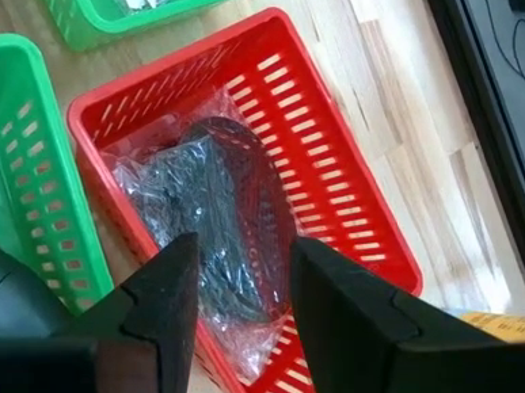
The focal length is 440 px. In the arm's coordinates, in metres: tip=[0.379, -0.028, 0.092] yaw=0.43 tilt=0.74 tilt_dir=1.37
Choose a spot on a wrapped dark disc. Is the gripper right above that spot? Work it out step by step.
Wrapped dark disc: at (209, 221)
Where the gripper would land: (115, 259)
Offset right in the image ≈ 0.025 m
Offset up in the image ≈ 0.015 m
Image right, in the arm's axes = (cos(yaw), sin(yaw)) = (cos(0.43), sin(0.43)) = (0.909, 0.417)
Image up, in the arm's axes = (-sin(yaw), cos(yaw)) = (-0.417, 0.909)
Move = offset right × image right + offset up × image up = 0.025 × (0.909, 0.417) + 0.015 × (-0.417, 0.909) = (0.016, 0.024) m
Target = tip + move = (0.379, -0.028) + (0.016, 0.024) = (0.395, -0.004) m
Length of the move = √(0.016² + 0.024²) = 0.029 m
Lined up (within 0.02 m)? 0.029 ≥ 0.02, so no
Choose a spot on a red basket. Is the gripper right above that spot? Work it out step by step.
Red basket: at (338, 186)
Where the gripper would land: (115, 259)
Offset right in the image ≈ 0.100 m
Offset up in the image ≈ 0.036 m
Image right, in the arm's axes = (cos(yaw), sin(yaw)) = (cos(0.43), sin(0.43)) = (0.909, 0.417)
Image up, in the arm's axes = (-sin(yaw), cos(yaw)) = (-0.417, 0.909)
Move = offset right × image right + offset up × image up = 0.100 × (0.909, 0.417) + 0.036 × (-0.417, 0.909) = (0.076, 0.074) m
Target = tip + move = (0.379, -0.028) + (0.076, 0.074) = (0.455, 0.046) m
Length of the move = √(0.076² + 0.074²) = 0.106 m
Lined up (within 0.02 m)? 0.106 ≥ 0.02, so no
